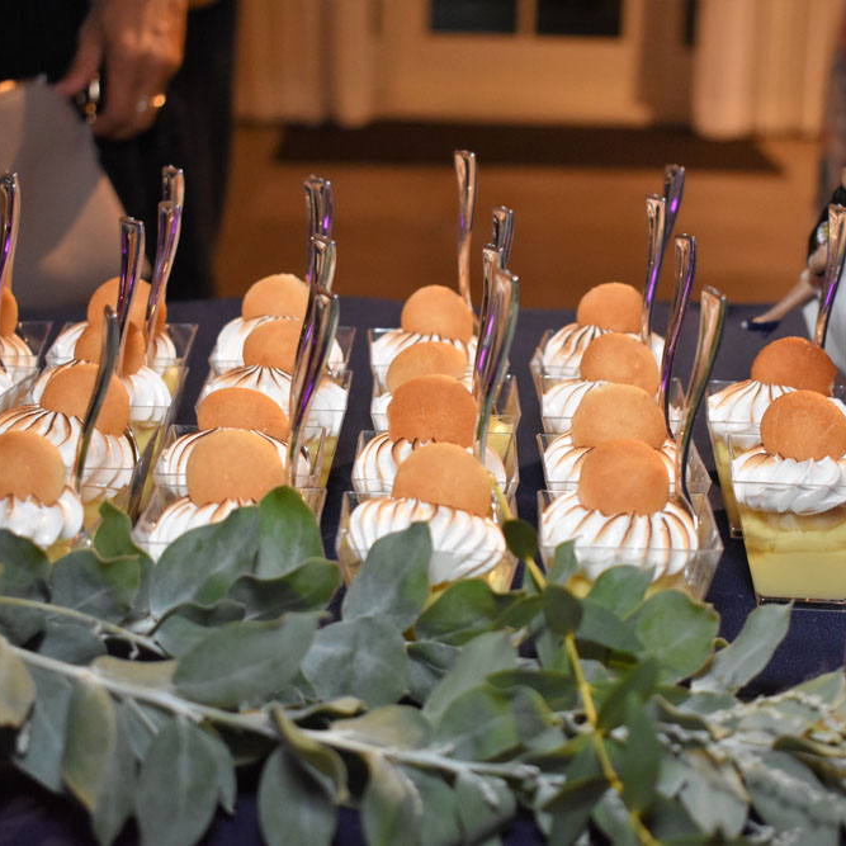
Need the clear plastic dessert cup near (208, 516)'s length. 8cm
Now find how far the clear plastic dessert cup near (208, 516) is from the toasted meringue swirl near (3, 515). 8cm
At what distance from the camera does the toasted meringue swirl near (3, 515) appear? 71cm
